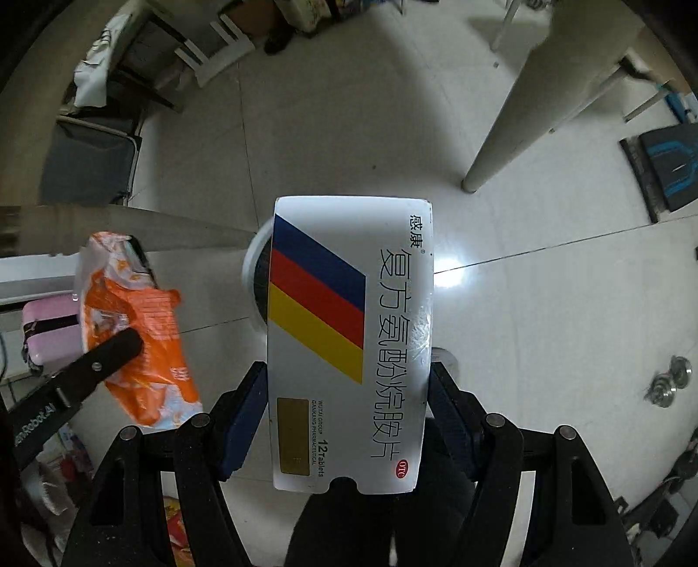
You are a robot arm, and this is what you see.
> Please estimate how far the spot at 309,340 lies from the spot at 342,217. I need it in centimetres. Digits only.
4.5
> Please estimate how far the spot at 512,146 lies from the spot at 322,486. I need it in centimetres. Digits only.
43.9
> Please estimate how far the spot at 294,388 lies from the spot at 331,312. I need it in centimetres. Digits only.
3.1
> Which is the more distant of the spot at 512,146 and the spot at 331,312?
spot at 512,146
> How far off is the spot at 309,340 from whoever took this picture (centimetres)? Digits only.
9.3
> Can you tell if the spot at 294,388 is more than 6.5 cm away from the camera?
yes
